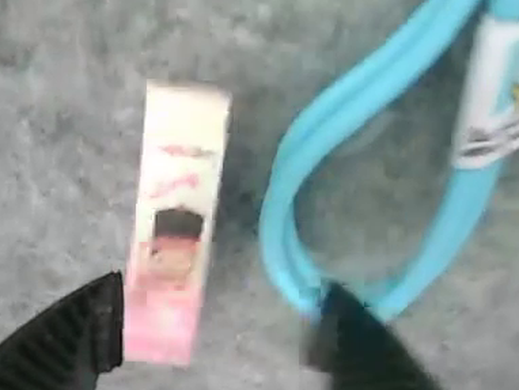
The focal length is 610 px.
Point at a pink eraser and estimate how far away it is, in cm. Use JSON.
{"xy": [185, 117], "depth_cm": 11.4}
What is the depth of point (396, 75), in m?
0.125
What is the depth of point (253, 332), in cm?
16.6
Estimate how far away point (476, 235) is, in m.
0.148
